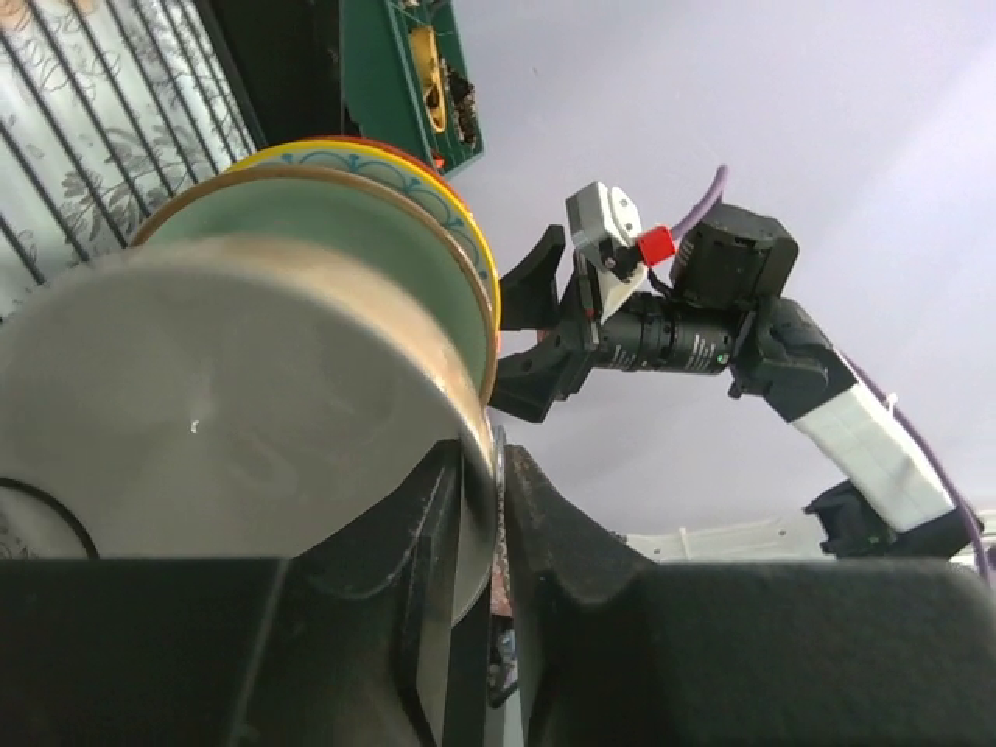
The lateral correction needed for the yellow-rimmed bowl at (455,199) is to the left.
Right now, the pale green bowl at (389,218) is 3.0 inches from the gripper tips.
For the fingertips to be even with the yellow-rimmed bowl at (455,199), the arm must advance 4.1 inches.
